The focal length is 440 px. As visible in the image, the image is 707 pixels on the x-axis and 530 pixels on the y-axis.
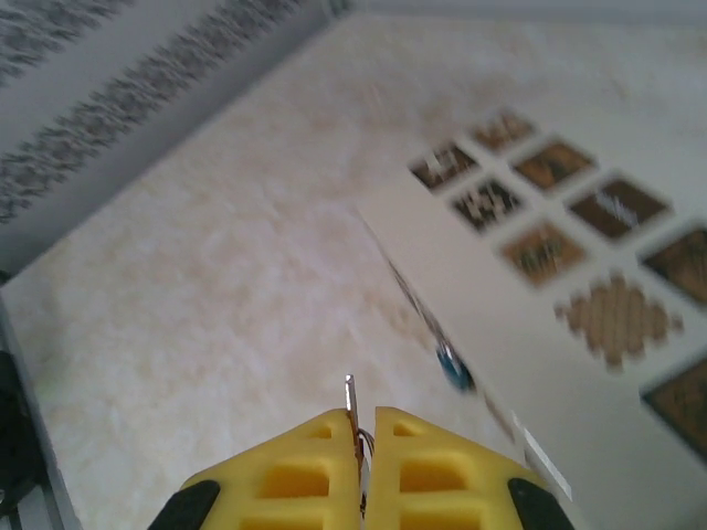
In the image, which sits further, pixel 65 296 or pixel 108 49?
pixel 108 49

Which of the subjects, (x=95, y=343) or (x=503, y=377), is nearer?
(x=503, y=377)

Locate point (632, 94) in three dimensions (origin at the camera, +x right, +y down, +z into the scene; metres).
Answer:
(0.263, -0.165, 0.406)

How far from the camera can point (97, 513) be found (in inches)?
12.73

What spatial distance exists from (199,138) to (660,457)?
2.183ft

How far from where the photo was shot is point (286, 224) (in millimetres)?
460

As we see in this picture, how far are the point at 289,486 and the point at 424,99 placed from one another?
0.512 meters

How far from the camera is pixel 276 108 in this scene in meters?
0.631

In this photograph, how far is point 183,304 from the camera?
0.436m

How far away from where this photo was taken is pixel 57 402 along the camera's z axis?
41.0cm

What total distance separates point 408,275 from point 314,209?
0.225 meters

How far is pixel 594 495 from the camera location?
0.161 metres

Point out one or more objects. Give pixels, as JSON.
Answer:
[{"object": "thin silver key", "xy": [351, 394]}, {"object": "padlock", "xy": [452, 367]}]

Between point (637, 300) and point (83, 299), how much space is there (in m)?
0.539

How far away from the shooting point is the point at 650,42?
1.451ft

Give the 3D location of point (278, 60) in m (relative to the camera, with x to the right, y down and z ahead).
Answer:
(-0.137, -0.385, 0.793)

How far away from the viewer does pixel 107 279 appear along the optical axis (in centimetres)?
50.8

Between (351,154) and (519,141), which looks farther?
(351,154)
